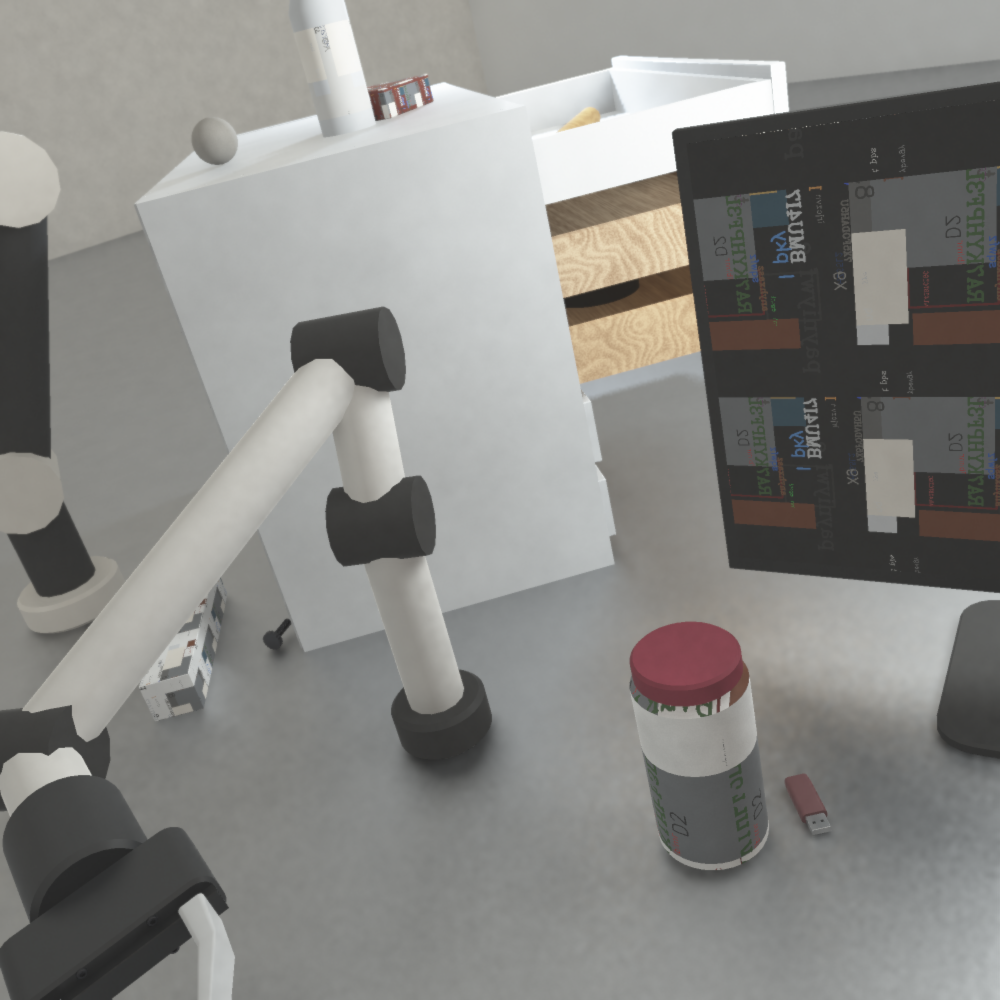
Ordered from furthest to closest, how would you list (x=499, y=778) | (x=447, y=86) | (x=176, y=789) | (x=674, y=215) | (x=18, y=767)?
(x=447, y=86) > (x=674, y=215) > (x=176, y=789) > (x=499, y=778) > (x=18, y=767)

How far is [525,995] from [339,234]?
560mm

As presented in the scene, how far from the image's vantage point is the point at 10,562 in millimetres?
1282

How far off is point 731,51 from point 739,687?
12.458 feet

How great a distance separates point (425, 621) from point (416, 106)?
0.548 m

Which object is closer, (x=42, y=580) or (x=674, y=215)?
(x=674, y=215)

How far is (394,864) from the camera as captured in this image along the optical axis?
0.675 m

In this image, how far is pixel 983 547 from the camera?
0.659 metres

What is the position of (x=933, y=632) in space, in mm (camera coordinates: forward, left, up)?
(766, -337, -103)

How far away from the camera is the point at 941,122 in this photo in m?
0.549

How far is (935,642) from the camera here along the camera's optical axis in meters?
0.755

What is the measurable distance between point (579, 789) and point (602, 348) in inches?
15.48

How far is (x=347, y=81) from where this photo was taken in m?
0.888

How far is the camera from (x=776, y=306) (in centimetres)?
64.6

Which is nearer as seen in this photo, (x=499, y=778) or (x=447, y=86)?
(x=499, y=778)

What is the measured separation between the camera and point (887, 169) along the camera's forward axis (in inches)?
22.59

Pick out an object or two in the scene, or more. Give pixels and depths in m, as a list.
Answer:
- jar (699, 744): 0.561 m
- ball (214, 140): 0.874 m

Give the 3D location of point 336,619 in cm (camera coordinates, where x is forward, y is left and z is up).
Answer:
(92.9, 15.4, -11.3)
